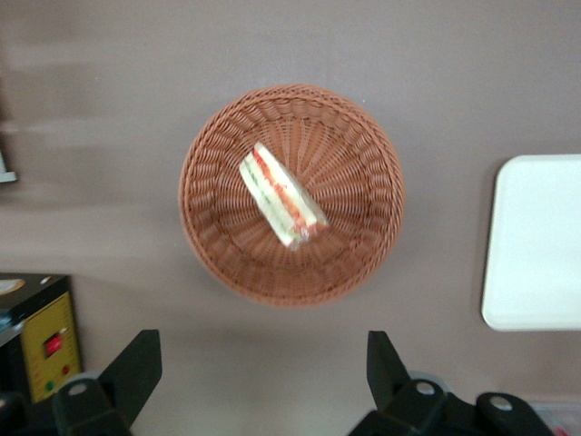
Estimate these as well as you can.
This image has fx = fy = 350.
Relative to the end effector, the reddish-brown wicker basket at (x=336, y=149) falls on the right.
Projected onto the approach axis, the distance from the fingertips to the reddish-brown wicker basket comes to 0.337 m.
